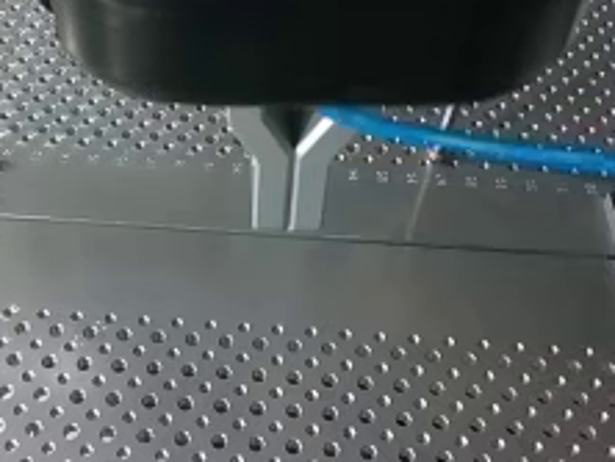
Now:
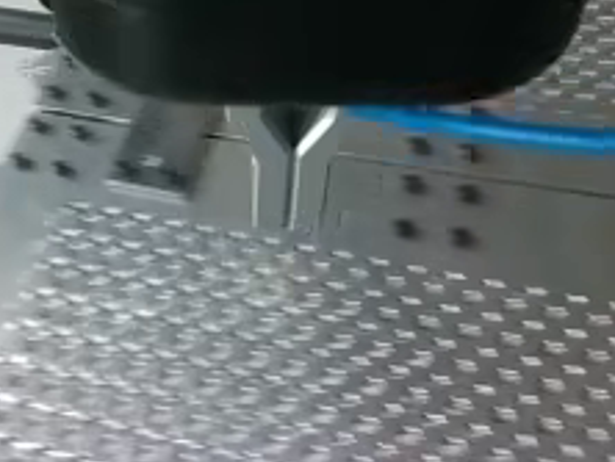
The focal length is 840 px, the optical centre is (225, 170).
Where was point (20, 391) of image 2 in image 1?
out of view
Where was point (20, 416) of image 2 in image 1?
out of view
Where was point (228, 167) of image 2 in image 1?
out of view
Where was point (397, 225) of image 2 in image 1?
out of view
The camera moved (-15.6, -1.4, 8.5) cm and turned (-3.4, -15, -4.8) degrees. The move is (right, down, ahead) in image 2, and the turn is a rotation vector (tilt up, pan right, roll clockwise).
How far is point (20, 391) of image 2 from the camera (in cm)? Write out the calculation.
In image 1: out of view, so can't triangulate
Estimated depth ≈ 44.0 cm
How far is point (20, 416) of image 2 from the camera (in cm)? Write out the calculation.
In image 1: out of view, so can't triangulate
Estimated depth ≈ 43.2 cm
